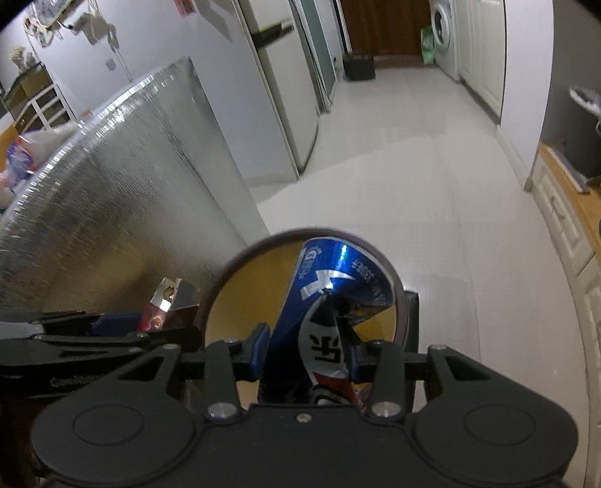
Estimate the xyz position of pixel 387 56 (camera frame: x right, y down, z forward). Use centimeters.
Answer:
(82.4, -210.3, 222.7)

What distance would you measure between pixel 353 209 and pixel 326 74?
1.255 m

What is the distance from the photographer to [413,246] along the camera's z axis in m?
0.923

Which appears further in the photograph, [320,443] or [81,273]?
[81,273]

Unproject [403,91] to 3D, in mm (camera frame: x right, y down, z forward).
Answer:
(712, -1263, 1714)

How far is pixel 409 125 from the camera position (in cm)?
138.9

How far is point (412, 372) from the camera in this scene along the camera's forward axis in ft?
0.284

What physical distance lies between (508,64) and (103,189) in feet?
5.055

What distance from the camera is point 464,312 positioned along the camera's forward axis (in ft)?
2.421

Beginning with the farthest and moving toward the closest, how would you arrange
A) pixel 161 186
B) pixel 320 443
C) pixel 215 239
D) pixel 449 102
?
pixel 449 102
pixel 215 239
pixel 161 186
pixel 320 443

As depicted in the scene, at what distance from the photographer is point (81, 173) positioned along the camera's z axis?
0.733 ft

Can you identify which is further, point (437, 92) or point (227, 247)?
point (437, 92)

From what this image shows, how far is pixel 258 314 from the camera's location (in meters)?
0.430

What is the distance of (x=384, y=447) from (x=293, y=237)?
33.9 cm

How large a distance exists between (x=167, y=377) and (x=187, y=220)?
38.1 centimetres

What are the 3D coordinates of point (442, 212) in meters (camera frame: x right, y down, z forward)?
(0.518, -0.185, 0.977)

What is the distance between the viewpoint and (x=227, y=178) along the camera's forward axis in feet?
1.660

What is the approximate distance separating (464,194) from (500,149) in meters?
0.477

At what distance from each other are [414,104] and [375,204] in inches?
40.69

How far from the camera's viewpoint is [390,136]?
135.9cm

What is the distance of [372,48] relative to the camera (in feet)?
7.193

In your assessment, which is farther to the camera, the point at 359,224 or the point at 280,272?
the point at 359,224

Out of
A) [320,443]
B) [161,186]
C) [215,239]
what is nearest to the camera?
[320,443]
